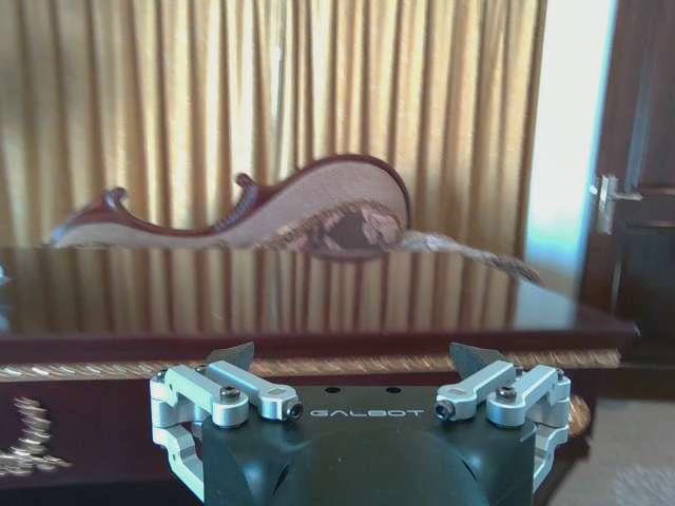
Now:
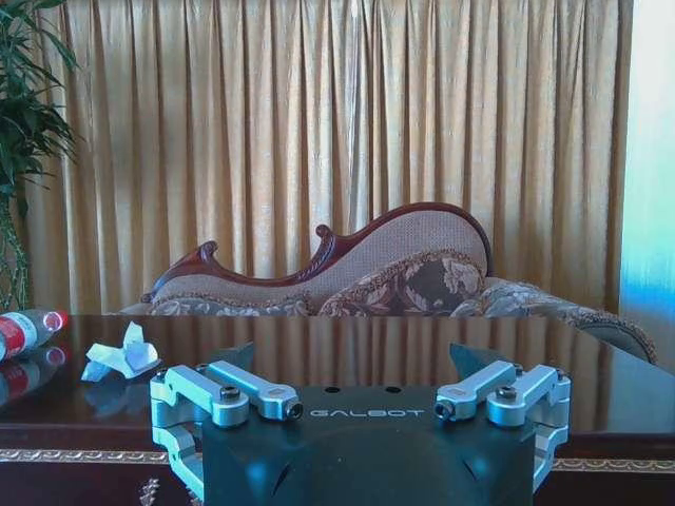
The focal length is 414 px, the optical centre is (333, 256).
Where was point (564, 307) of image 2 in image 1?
[472, 252]
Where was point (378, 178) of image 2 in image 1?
[303, 129]
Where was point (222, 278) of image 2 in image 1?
[131, 228]
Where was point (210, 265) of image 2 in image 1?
[118, 213]
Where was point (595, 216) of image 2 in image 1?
[509, 177]
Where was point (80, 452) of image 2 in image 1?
out of view
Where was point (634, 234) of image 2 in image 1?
[540, 192]
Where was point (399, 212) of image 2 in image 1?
[323, 163]
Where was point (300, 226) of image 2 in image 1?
[220, 175]
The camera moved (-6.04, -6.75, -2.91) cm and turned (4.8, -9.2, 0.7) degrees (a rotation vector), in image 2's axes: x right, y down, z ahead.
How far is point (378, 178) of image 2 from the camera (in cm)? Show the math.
Same point in image 1: (303, 129)
Lens distortion: small
Without the rotation = (303, 129) rotated by (-4.8, 9.2, -0.7) degrees = (368, 166)
Shift in y = 166 - 178 = -12 px
Pixels from centre = 166 - 256 = -90 px
Depth = (focal length · move down - pixels from centre · move ahead) / shift = (414 · (-6.75) - (-90) · (-2.91)) / (-12) = (-2794.5 - 261.9) / (-12) = -3056.4 / (-12) = 254.7 cm
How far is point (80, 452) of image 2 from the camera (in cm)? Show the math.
Same point in image 1: out of view, so can't triangulate
Depth by eye ≈ 40.9 cm
